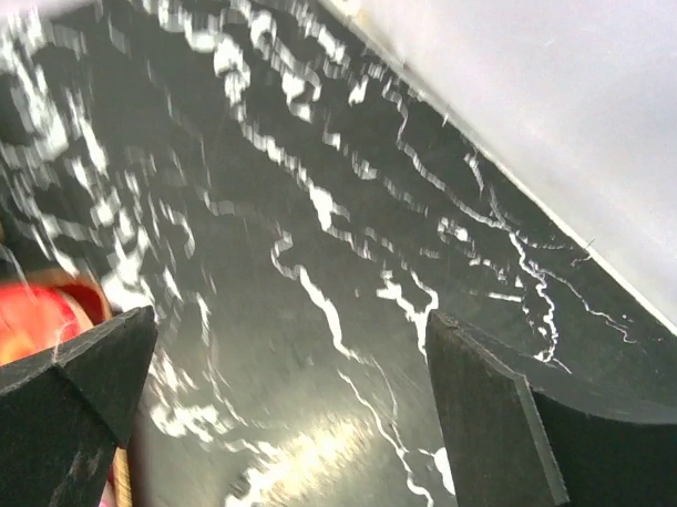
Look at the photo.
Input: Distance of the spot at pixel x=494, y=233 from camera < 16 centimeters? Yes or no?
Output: no
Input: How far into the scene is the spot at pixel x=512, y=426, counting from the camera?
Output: 8.7 centimeters
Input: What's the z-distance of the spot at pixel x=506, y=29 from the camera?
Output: 30.2 centimeters
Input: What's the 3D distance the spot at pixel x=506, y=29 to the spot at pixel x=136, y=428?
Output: 31.2 centimeters
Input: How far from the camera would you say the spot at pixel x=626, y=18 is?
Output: 23.9 centimeters
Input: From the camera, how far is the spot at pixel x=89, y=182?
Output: 30.6 centimeters
